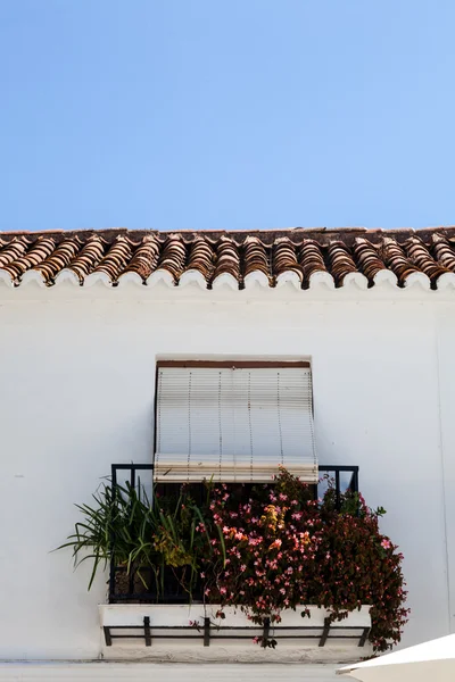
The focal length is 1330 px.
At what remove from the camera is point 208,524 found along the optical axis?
890 centimetres

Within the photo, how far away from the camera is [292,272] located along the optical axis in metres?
9.56

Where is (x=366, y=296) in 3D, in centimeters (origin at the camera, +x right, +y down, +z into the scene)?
(103, -33, 983)

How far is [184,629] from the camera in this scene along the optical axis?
8.76 m

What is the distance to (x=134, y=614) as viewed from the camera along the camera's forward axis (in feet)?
28.6

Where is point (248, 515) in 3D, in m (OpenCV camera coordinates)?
(0.14, 1.17, 8.88)

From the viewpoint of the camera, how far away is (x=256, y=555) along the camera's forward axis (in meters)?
8.64

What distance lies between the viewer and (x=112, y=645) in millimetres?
9008

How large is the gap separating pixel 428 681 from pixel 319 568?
76.6 inches

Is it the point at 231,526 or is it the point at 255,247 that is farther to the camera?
the point at 255,247

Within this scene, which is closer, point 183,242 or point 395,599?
point 395,599

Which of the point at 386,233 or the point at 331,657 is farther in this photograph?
the point at 386,233

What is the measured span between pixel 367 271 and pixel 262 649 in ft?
9.43

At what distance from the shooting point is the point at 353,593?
8648 millimetres

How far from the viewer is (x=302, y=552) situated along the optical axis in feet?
28.5

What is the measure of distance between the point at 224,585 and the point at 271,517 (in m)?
0.54

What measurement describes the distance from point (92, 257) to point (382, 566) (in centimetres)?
344

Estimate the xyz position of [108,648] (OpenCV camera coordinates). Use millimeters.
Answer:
(-810, 2098, 9039)

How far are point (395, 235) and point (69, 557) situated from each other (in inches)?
165

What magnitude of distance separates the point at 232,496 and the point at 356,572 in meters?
1.15

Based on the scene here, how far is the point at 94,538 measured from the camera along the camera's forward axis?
9.11 m
